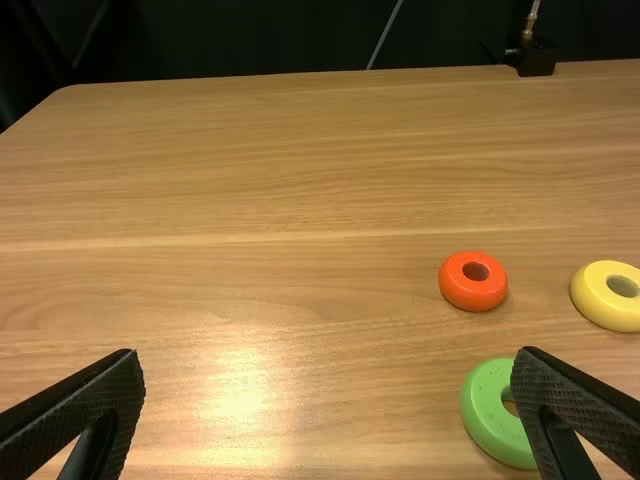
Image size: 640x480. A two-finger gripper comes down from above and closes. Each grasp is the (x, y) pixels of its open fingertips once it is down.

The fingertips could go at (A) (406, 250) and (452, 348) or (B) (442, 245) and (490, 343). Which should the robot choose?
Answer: B

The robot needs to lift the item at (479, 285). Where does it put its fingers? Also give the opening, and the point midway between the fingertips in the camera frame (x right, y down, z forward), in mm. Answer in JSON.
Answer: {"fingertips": [[422, 273], [521, 305]], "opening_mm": 65, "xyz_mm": [98, 34, 260]}

